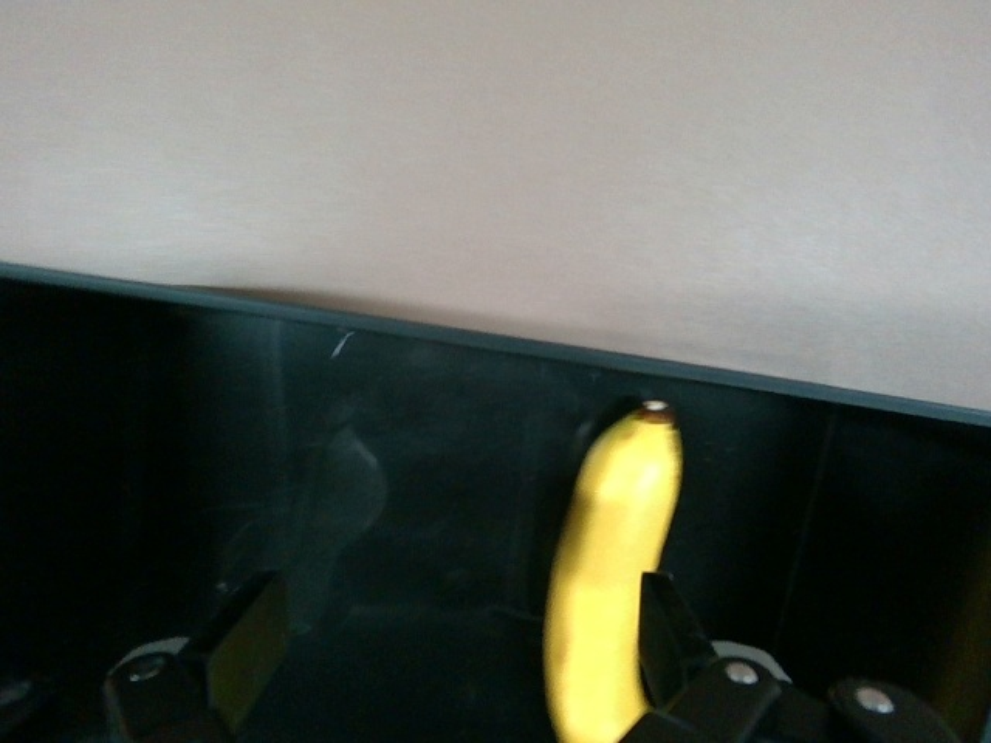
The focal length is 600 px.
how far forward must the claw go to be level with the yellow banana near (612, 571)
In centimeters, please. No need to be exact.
6
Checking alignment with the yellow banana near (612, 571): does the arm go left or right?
right
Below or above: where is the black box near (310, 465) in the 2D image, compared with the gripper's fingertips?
above
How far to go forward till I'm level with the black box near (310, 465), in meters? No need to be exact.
0.10
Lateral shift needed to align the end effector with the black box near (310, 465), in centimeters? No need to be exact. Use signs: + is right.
-7
